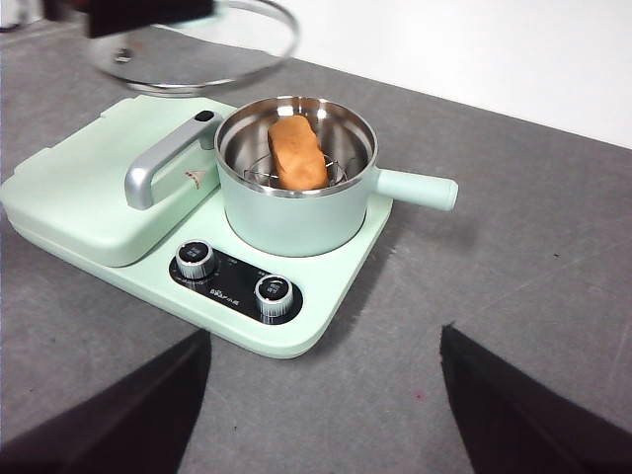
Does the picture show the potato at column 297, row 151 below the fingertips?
no
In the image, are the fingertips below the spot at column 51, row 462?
no
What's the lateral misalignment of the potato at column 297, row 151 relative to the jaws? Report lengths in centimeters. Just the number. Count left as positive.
2.5
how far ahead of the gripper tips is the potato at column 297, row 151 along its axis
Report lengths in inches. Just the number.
12.6
